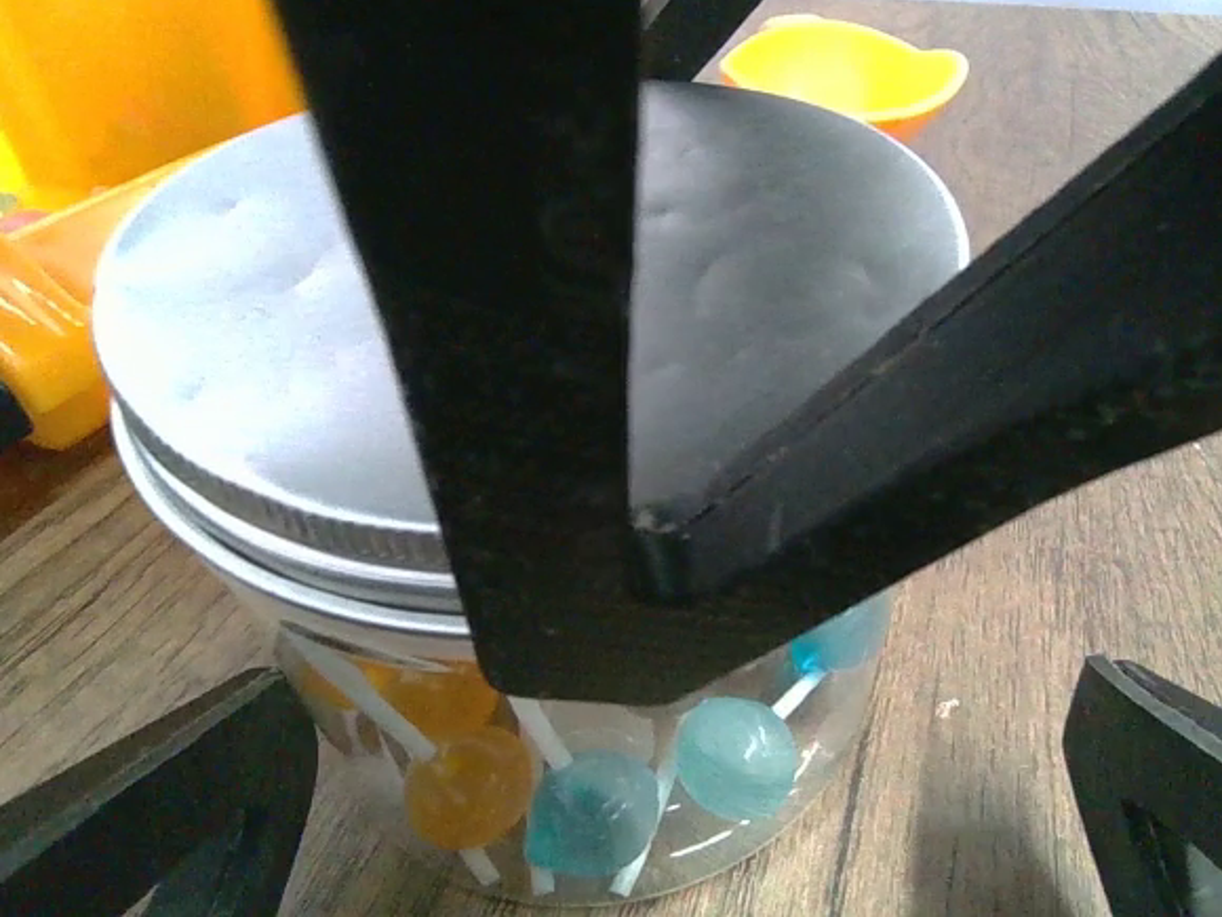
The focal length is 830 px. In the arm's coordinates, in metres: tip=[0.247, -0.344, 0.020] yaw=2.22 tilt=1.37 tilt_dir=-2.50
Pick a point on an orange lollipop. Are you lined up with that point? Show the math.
Orange lollipop: at (466, 795)
Spot straight below the gripper: (688, 719)
Error right in the image ≈ -0.022 m
Error up in the image ≈ -0.012 m
Image right, in the arm's axes = (cos(yaw), sin(yaw)) = (cos(2.22), sin(2.22)) = (-0.605, 0.797)
Image up, in the arm's axes = (-sin(yaw), cos(yaw)) = (-0.797, -0.605)
Move = error right × image right + error up × image up = -0.022 × (-0.605, 0.797) + (-0.012) × (-0.797, -0.605) = (0.023, -0.010) m
Target = tip + move = (0.247, -0.344) + (0.023, -0.010) = (0.270, -0.354) m
Distance to move = √(0.023² + (-0.010)²) = 0.025 m
Lined up (within 0.02 m)? 0.025 ≥ 0.02, so no
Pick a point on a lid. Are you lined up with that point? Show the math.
Lid: at (793, 230)
Spot straight below the gripper: (688, 719)
Error right in the image ≈ 0.010 m
Error up in the image ≈ 0.021 m
Image right, in the arm's axes = (cos(yaw), sin(yaw)) = (cos(2.22), sin(2.22)) = (-0.605, 0.797)
Image up, in the arm's axes = (-sin(yaw), cos(yaw)) = (-0.797, -0.605)
Move = error right × image right + error up × image up = 0.010 × (-0.605, 0.797) + 0.021 × (-0.797, -0.605) = (-0.023, -0.005) m
Target = tip + move = (0.247, -0.344) + (-0.023, -0.005) = (0.224, -0.349) m
Distance to move = √((-0.023)² + (-0.005)²) = 0.024 m
Lined up (within 0.02 m)? 0.024 ≥ 0.02, so no
